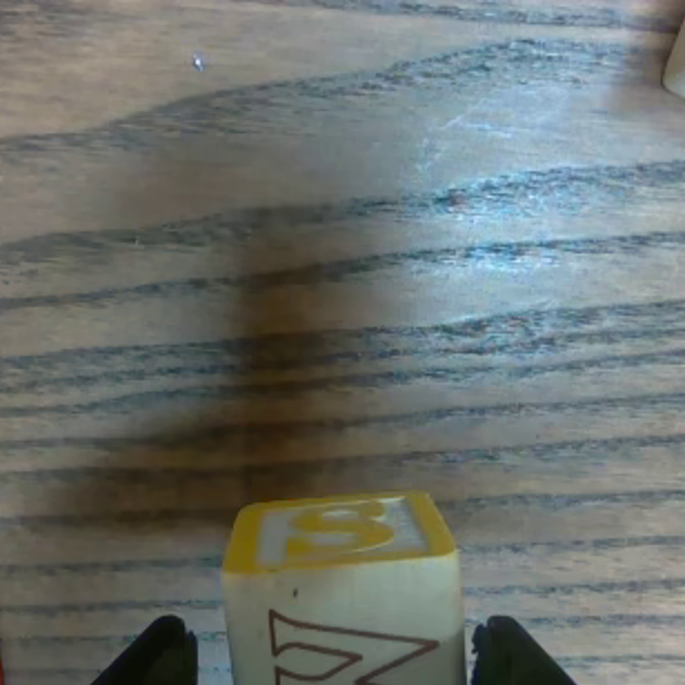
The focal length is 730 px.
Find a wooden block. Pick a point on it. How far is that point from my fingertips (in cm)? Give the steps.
Where the fingertips would meet: pixel (318, 657), depth ~ 9.5 cm
Wooden block: pixel (341, 634), depth ~ 8.3 cm
Forward = object depth - fingertip depth = 8.3 - 9.5 = -1.2 cm
Right of the fingertips ~ 0.3 cm
Down from the fingertips ~ -0.7 cm
Distance = sqrt(forward**2 + right**2 + down**2) = sqrt((-1.2)**2 + 0.3**2 + (-0.7)**2) = 1.4 cm
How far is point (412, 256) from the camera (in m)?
0.110
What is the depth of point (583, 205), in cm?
10.9
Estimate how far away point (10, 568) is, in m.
0.118
